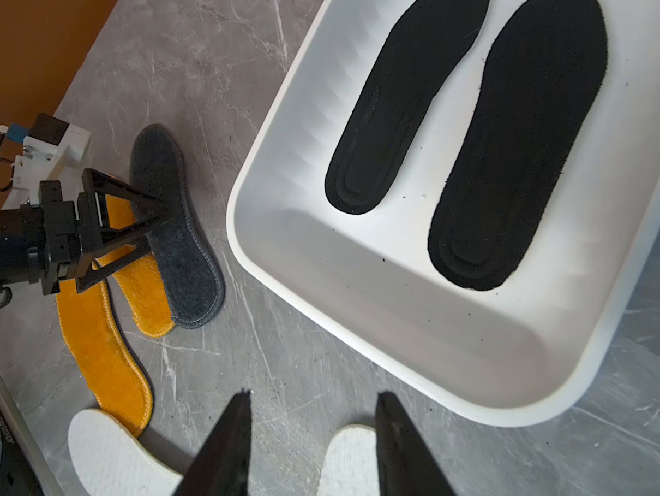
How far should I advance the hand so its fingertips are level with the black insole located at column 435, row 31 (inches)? 11.6 in
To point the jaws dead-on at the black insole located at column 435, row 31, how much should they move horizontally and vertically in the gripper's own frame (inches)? right 4.1 in, then up 2.8 in
